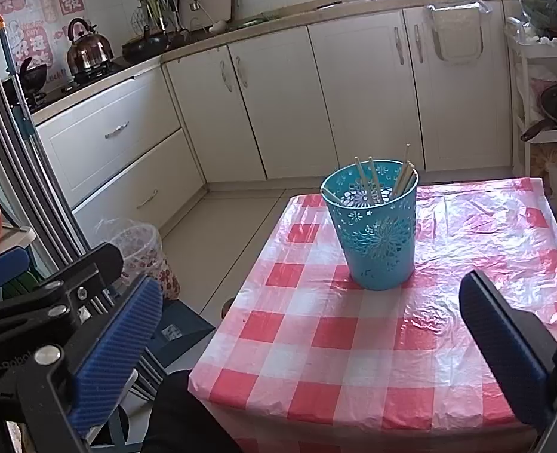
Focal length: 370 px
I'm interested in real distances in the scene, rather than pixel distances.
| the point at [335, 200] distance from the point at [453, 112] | 101 centimetres |
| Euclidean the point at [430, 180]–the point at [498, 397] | 126 centimetres |
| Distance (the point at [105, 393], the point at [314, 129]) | 152 centimetres |
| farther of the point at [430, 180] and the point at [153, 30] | The point at [153, 30] |
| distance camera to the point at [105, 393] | 8 centimetres |
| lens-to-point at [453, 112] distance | 124 centimetres |
